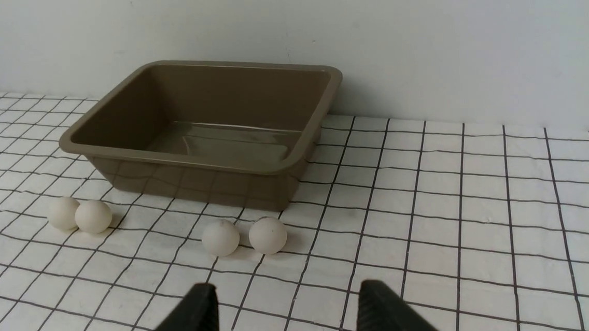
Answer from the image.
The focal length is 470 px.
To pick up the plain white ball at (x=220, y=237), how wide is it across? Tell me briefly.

The plain white ball at (x=220, y=237) has a width of 3.6 centimeters.

